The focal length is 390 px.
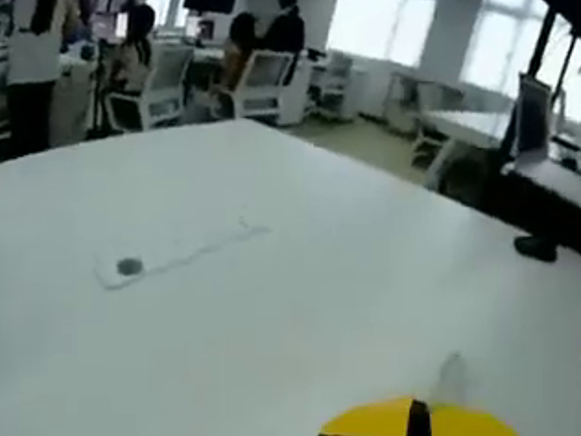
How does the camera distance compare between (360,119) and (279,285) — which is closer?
(279,285)

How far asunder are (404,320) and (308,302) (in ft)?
0.405

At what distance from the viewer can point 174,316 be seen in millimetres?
434

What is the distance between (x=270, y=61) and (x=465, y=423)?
9.361 feet

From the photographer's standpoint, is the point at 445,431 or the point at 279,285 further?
the point at 279,285

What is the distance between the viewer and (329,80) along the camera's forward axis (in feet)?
13.785

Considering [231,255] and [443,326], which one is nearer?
[443,326]

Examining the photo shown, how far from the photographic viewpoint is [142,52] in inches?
90.65

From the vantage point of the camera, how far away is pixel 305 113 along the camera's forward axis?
424.8 centimetres

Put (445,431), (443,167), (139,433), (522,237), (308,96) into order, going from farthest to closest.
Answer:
(308,96) → (443,167) → (522,237) → (139,433) → (445,431)

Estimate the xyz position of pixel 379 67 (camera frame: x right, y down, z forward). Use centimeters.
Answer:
(101.3, -186.5, 450.7)

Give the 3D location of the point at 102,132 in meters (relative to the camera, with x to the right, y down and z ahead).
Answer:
(-1.483, -0.609, 2.688)

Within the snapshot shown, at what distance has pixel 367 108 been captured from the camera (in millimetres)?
4705

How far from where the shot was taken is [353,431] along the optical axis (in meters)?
0.084

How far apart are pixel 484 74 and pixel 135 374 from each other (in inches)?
173.69

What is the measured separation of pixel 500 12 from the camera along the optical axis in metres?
3.432

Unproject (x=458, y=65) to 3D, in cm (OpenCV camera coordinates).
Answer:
(181.3, -175.8, 389.9)

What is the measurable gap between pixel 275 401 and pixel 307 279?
0.690 ft

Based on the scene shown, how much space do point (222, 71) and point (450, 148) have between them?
5.906 feet

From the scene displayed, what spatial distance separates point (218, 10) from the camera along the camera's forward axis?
317.2 centimetres

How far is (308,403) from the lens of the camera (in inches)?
13.60

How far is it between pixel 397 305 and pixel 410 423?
429 mm

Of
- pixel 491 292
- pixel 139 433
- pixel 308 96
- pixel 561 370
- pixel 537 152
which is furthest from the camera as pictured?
pixel 308 96
